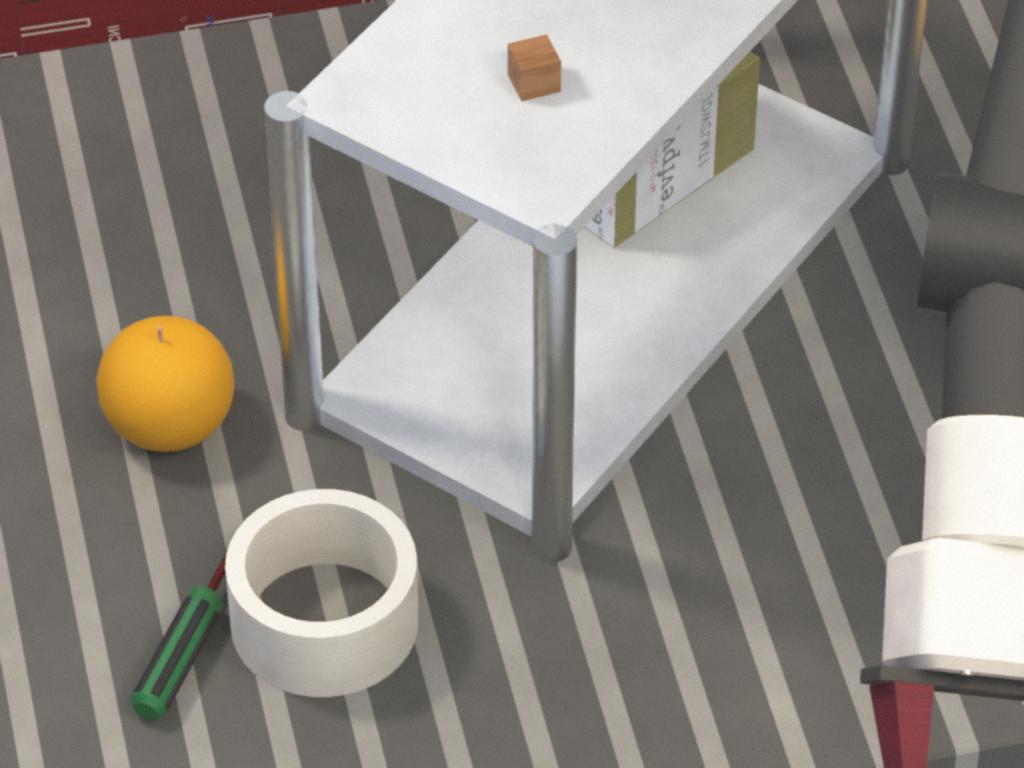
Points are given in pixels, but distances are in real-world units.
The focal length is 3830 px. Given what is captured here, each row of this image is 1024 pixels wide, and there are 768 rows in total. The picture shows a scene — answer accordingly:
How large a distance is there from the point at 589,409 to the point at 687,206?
0.160 metres

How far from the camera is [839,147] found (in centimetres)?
214.2

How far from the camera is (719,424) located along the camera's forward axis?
2022 millimetres

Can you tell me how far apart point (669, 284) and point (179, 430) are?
11.26 inches

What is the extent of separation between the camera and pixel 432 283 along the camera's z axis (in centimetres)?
207.2

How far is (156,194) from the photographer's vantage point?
7.005 ft

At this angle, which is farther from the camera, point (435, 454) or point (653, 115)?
point (435, 454)

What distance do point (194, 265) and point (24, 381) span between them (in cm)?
12.1

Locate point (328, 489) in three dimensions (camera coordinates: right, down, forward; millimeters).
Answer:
(-93, 53, 1929)

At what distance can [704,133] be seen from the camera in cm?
209.0

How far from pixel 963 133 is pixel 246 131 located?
1.333 feet

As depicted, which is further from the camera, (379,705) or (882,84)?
(882,84)

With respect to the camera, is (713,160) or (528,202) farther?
(713,160)

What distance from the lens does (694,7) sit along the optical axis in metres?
1.903

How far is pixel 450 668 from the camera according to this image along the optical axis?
75.34 inches

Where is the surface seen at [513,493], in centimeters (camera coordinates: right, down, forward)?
(0.1, 5.6, 197.3)

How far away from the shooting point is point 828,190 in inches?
83.44

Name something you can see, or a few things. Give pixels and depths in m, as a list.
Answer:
- cube (534, 67): 1.844 m
